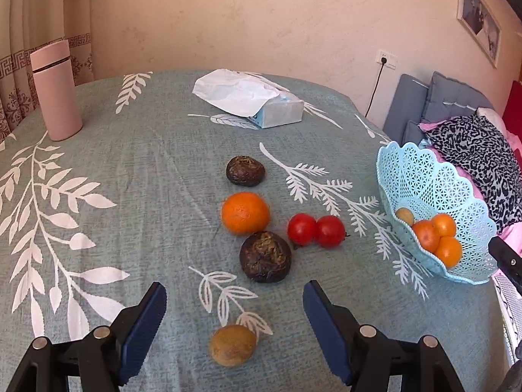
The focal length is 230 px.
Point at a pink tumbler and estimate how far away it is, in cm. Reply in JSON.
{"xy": [66, 118], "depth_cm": 27.0}
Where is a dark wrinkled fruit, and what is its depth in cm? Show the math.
Pixel: (265, 256)
Opposite edges: (239, 256), (291, 256)
Span in pixels = 291 - 239 = 52 px
Real span ~ 3.9 cm
Depth = focal length * real span / span in pixels = 230 * 3.9 / 52 = 17.2 cm
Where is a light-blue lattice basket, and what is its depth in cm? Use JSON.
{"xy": [413, 180], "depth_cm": 26.2}
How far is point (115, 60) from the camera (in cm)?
75.1
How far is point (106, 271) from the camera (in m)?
0.163
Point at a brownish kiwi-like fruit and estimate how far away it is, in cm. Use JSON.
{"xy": [231, 345], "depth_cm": 12.2}
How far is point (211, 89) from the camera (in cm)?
30.8
